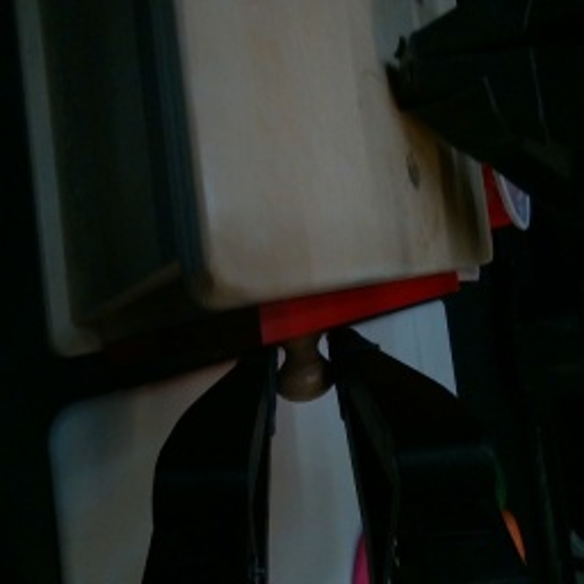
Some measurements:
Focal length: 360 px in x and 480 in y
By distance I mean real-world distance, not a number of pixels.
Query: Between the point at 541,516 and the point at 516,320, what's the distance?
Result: About 23.2 cm.
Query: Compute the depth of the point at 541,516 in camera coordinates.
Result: About 52.7 cm.
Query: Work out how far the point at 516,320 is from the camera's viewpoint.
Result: About 49.7 cm.
